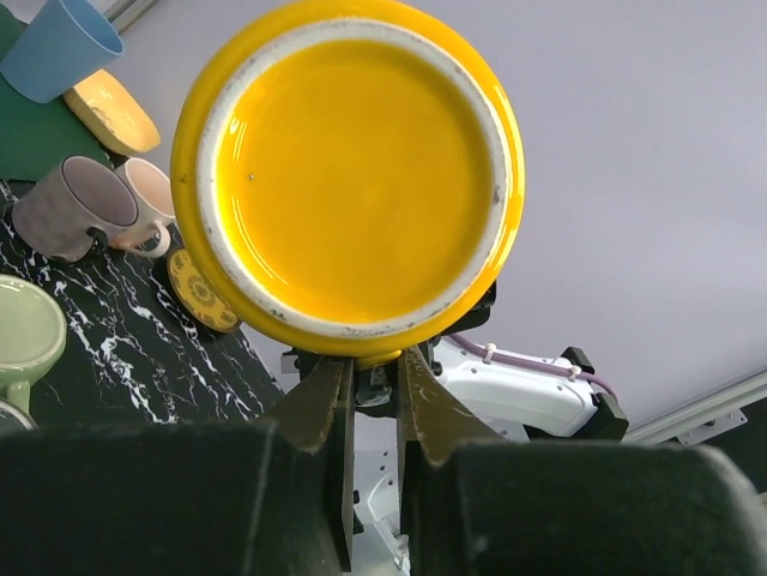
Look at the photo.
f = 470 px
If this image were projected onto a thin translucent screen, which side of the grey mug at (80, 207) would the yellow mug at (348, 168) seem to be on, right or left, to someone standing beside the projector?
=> Right
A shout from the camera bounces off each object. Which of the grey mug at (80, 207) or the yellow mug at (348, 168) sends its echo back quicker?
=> The yellow mug
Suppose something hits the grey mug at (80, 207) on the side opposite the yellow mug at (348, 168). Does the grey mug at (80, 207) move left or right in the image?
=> Right
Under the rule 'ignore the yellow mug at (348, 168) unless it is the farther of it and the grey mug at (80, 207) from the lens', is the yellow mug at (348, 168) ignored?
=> Yes
